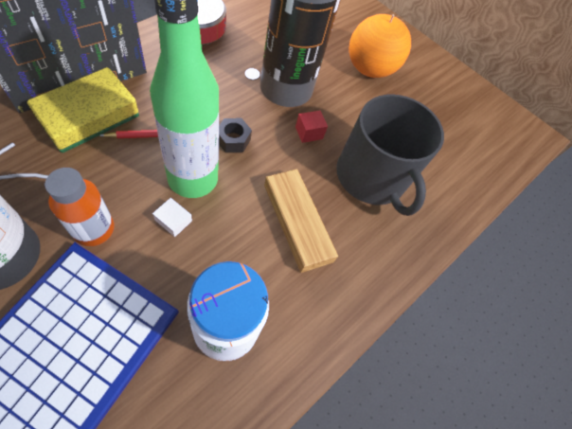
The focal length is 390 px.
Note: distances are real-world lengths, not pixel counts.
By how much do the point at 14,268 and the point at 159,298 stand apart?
13.8 centimetres

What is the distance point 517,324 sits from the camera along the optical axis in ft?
3.908

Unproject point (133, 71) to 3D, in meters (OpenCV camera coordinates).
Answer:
(-0.205, -0.191, 0.504)

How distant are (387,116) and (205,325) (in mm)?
328

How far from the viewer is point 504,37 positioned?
614 millimetres

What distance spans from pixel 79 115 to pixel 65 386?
29.2cm

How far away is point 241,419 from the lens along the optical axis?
0.347 m

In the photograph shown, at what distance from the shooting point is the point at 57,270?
1.188 ft

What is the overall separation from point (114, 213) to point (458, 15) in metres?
0.609

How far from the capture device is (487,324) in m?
1.175

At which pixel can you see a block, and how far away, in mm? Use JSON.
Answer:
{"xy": [299, 221], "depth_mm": 426}

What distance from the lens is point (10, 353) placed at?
12.71 inches

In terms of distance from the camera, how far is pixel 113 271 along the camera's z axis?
1.226 feet

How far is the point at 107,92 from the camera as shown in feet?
1.497

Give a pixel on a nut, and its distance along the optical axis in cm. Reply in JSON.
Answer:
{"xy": [234, 129], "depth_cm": 48.8}

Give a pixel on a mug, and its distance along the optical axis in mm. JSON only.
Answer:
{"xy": [398, 137], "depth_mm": 491}

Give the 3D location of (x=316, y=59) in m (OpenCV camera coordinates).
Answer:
(0.036, -0.188, 0.472)
